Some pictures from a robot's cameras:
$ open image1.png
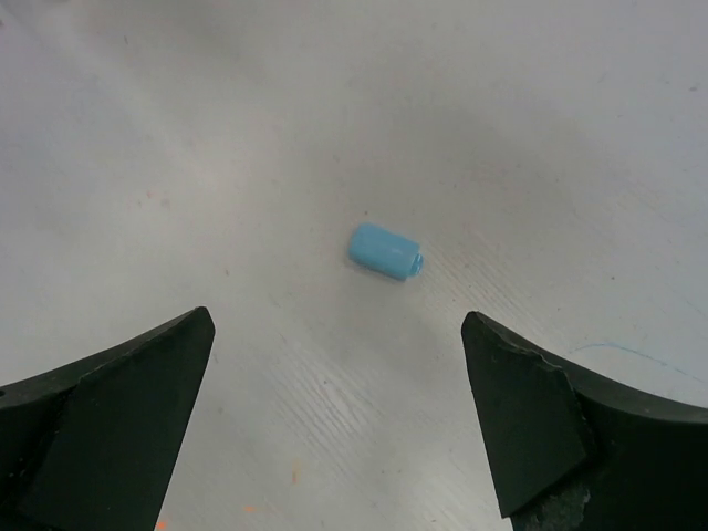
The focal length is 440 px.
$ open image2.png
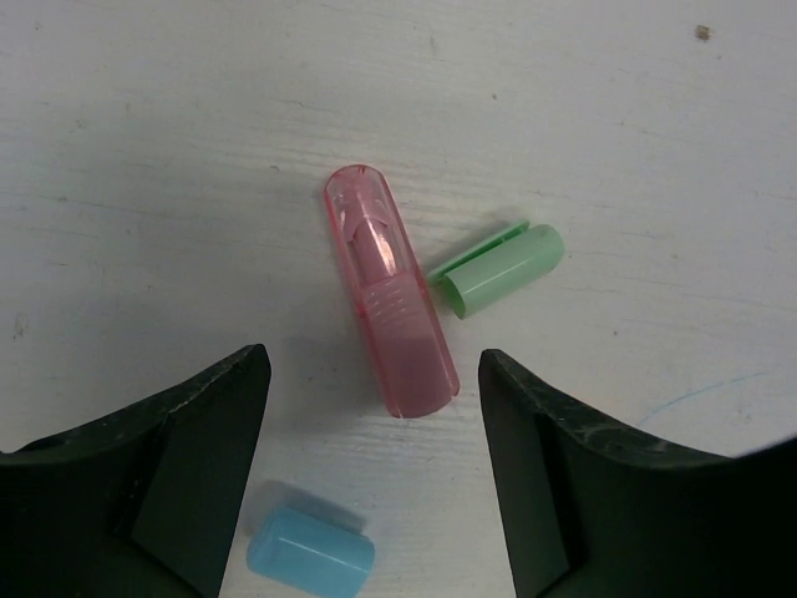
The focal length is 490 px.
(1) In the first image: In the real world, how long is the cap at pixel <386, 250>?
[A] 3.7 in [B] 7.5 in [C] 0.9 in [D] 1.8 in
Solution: D
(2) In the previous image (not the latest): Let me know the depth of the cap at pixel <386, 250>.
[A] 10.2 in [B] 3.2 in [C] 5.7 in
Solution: A
